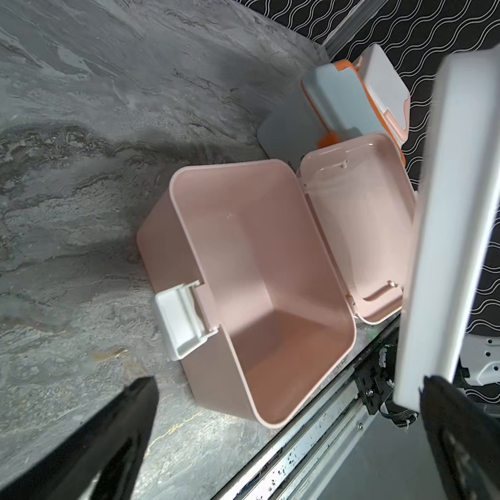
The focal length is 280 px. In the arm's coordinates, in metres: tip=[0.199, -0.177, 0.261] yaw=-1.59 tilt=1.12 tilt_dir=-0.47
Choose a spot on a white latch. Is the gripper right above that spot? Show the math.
White latch: pixel (183, 304)
Going straight down, the gripper lands at: (115, 392)
Offset right in the image: about 0.003 m
Offset up in the image: about 0.054 m
Image right, in the arm's axes = (cos(yaw), sin(yaw)) = (cos(-1.59), sin(-1.59)) = (-0.019, -1.000)
Image up, in the arm's axes = (-sin(yaw), cos(yaw)) = (1.000, -0.019)
Move = offset right * image right + offset up * image up = 0.003 * (-0.019, -1.000) + 0.054 * (1.000, -0.019) = (0.054, -0.004) m
New position = tip + move = (0.199, -0.177) + (0.054, -0.004) = (0.253, -0.181) m
Length of the move = sqrt(0.054^2 + (-0.004)^2) = 0.054 m
Lined up (within 0.02 m)? 0.054 >= 0.02, so no
